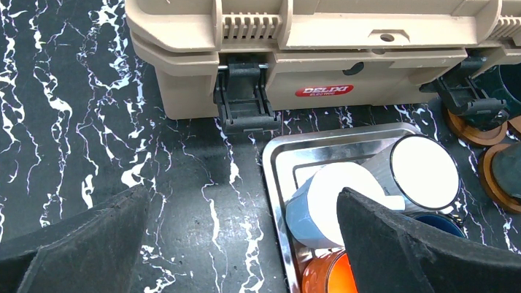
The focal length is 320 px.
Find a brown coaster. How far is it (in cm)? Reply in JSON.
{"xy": [479, 138], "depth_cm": 48.9}
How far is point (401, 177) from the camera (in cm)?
34.0
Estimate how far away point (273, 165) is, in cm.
42.1
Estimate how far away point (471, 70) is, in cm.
35.1
